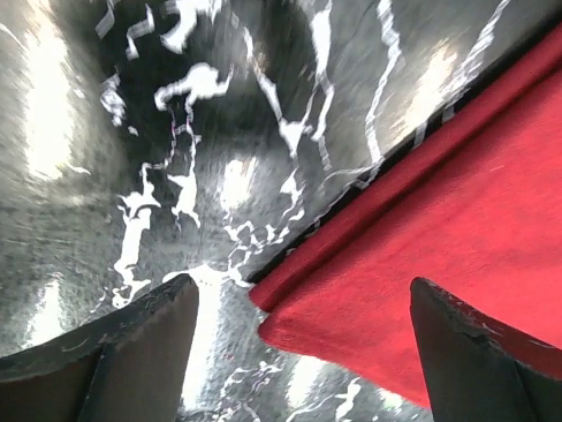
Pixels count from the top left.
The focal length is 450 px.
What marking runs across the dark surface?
The dark surface has irregular white, marble-like veins across it.
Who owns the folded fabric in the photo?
Can't tell from the photo.
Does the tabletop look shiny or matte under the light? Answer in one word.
Shiny
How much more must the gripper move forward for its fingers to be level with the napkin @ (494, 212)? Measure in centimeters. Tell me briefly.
Along the gripper's pointing direction, the napkin @ (494, 212) lies ahead of the fingertips by 5.1 cm.
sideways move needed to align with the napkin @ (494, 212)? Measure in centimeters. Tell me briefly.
The TCP must translate sideways to align with the napkin @ (494, 212), by 8.1 cm right.
